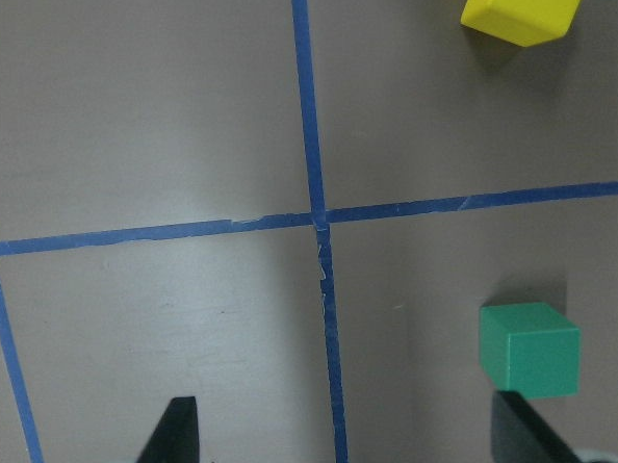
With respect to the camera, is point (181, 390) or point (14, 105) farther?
point (181, 390)

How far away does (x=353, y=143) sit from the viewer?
33.2 cm

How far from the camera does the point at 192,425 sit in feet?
0.46

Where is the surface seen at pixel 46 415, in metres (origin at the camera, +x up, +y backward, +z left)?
(-0.142, -0.369, 0.203)

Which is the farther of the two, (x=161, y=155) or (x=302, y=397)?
(x=302, y=397)

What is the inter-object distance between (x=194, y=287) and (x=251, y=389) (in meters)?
0.09

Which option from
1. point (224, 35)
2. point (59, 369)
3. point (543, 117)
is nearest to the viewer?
point (224, 35)

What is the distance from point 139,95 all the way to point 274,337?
19.5cm

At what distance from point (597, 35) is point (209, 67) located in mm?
259

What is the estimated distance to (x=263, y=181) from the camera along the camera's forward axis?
0.34m

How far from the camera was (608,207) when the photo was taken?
0.35 metres

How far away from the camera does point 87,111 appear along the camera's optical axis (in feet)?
1.05

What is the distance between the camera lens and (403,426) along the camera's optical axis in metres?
0.38

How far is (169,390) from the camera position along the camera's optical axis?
0.37 meters

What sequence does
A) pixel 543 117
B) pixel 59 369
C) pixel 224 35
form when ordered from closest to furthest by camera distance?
1. pixel 224 35
2. pixel 543 117
3. pixel 59 369

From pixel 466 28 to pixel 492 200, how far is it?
11.7 cm

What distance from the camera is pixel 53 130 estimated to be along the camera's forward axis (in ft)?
1.05

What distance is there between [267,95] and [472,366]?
25.4cm

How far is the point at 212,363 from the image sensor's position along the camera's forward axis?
0.36m

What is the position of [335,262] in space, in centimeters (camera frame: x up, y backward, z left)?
(-2.3, -35.0, -1.9)

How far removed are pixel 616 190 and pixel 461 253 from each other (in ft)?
0.39

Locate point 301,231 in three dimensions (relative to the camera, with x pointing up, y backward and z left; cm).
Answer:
(0.0, -34.4, 0.6)
